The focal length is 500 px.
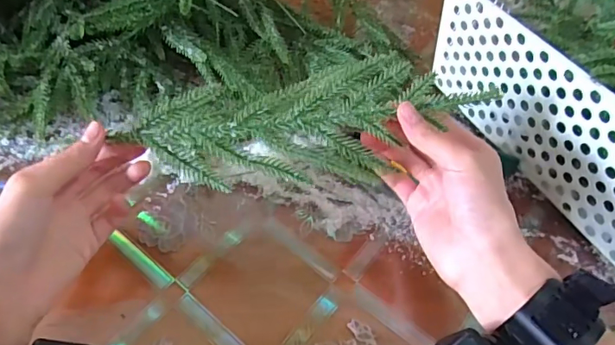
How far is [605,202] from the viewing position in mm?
333

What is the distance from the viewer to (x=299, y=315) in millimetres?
321

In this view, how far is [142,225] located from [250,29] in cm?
21.5

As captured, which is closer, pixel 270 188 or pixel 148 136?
pixel 148 136

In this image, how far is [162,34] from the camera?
0.435m

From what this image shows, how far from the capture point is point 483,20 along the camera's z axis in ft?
1.239

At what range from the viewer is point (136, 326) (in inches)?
12.15

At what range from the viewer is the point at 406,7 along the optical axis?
0.571 metres

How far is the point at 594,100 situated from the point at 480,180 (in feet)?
0.338

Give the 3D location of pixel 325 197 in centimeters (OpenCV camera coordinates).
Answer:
(1.3, 1.9, 37.6)

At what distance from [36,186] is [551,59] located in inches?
12.84

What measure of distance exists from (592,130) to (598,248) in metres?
0.089

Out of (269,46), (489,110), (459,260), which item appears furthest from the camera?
(269,46)

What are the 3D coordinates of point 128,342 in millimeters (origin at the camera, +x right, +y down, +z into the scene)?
(-108, 103, 301)

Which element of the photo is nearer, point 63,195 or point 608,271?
point 63,195

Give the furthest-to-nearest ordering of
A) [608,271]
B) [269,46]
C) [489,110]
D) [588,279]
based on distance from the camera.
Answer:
[269,46]
[489,110]
[608,271]
[588,279]

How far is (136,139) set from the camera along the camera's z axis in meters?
0.304

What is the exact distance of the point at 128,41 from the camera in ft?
1.387

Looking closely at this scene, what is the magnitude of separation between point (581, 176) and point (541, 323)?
0.139 metres

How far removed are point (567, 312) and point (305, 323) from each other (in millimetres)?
150

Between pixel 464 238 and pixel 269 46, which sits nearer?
pixel 464 238

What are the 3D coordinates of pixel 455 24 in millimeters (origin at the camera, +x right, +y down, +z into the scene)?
(120, -120, 406)

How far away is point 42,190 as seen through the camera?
275mm
